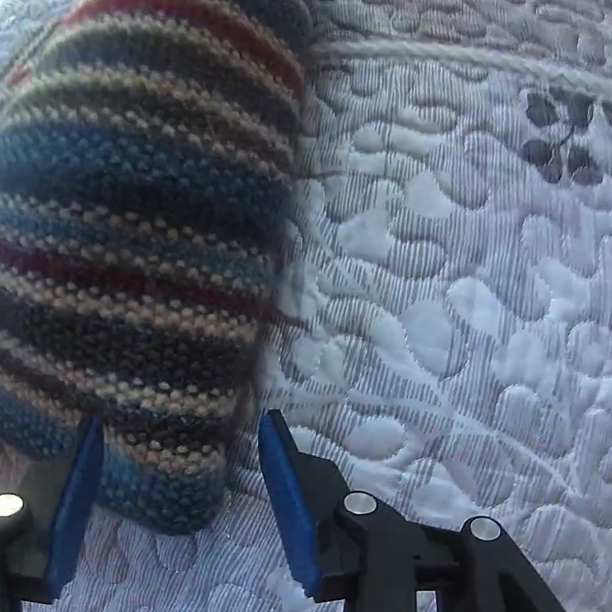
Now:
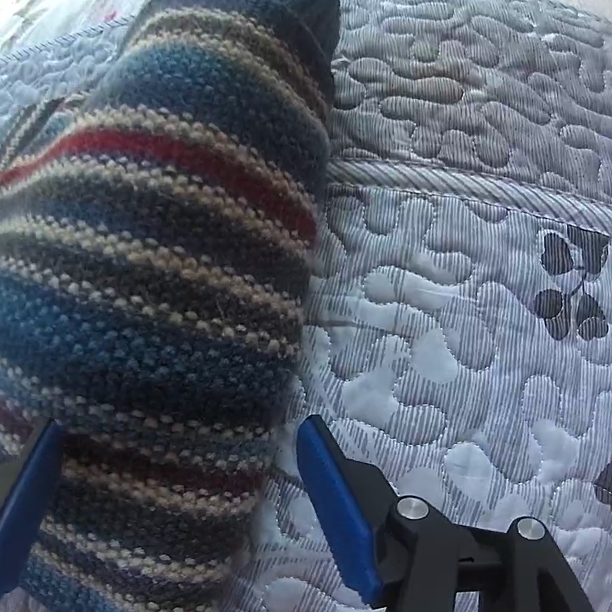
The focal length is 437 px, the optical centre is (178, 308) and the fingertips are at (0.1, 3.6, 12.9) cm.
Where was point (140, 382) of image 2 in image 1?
[135, 185]
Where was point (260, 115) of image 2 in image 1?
out of view
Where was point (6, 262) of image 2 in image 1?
[11, 120]
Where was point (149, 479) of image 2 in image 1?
[144, 295]
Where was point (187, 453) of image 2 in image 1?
[182, 264]
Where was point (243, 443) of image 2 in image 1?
[237, 261]
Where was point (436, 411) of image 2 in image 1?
[434, 246]
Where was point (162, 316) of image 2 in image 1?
[155, 129]
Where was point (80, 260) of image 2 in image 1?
[79, 91]
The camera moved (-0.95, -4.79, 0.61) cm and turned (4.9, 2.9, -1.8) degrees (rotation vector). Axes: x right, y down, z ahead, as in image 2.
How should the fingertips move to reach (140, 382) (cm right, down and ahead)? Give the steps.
Match in image 1: (135, 185)
Lens distortion: small
With the camera's turn undone = (135, 185) rotated by (-4.9, -2.9, 1.8) degrees = (117, 222)
Parallax in y = 222 - 382 = -160 px
Pixels from centre = 222 - 308 = -86 px
Depth = (focal length * move down - pixels from centre * move ahead) / parallax = (437 * (-4.79) - (-86) * 0.61) / (-160) = (-2093.23 - (-52.46)) / (-160) = -2040.77 / (-160) = 12.8 cm
Right of the camera = (x - centre x) * depth / focal length = (140 - 178) * 12.8 / 437 = -1.1 cm
Down from the camera = (y - centre y) * depth / focal length = (382 - 308) * 12.8 / 437 = 2.2 cm
Offset = (right, down, depth) - fingertips = (-1.1, 2.2, 12.8) - (0.1, 3.6, 12.9) = (-1.2, -1.4, -0.1) cm
Between the fingers? maybe
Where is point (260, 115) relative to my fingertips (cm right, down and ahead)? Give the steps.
Match in image 1: out of view, so can't triangulate
Depth ~ 14.5 cm
Right of the camera ~ 3.0 cm
Down from the camera ~ -6.9 cm
Offset = (right, down, depth) - fingertips = (3.0, -6.9, 14.5) - (0.1, 3.6, 12.9) = (2.9, -10.5, 1.6) cm
Between the fingers? no
